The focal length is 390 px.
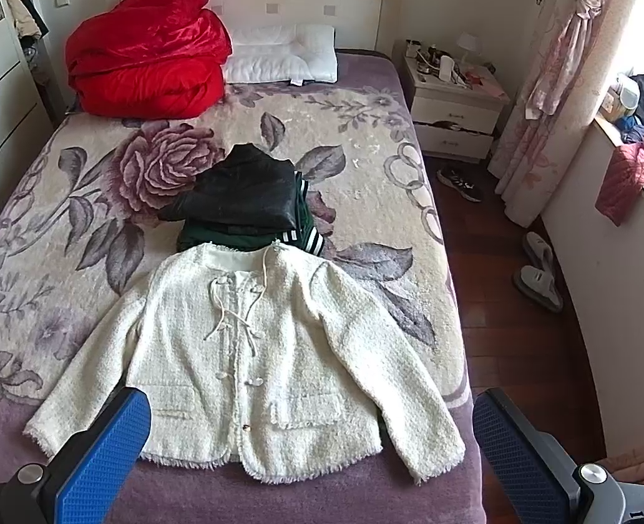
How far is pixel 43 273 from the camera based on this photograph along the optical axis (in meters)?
0.799

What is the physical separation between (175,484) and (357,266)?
1.865 ft

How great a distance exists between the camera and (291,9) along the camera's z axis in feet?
4.872

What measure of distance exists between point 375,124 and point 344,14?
795mm

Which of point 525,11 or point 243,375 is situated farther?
point 525,11

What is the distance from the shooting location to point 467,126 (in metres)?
1.707

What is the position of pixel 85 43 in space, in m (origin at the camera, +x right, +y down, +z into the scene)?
(-0.804, -0.756, 0.993)

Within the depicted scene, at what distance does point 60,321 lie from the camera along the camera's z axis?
2.399 feet

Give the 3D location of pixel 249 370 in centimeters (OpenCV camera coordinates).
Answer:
(-12.9, 19.3, 67.4)

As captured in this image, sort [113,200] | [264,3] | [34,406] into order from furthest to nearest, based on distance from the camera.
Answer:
[264,3], [113,200], [34,406]

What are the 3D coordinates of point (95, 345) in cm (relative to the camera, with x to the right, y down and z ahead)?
(-47.2, 17.0, 70.0)

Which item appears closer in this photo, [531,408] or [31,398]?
[31,398]

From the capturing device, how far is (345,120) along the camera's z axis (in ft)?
3.817

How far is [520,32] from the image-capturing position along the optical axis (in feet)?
5.122

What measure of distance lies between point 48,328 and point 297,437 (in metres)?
0.608

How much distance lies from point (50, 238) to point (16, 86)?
1129 mm

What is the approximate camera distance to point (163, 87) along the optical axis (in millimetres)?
1071

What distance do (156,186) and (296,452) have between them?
764mm

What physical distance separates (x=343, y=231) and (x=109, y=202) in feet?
2.099

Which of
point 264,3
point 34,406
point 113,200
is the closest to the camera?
point 34,406

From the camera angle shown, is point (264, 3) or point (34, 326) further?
point (264, 3)

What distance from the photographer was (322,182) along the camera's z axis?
38.73 inches

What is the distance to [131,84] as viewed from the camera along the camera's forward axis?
41.50 inches
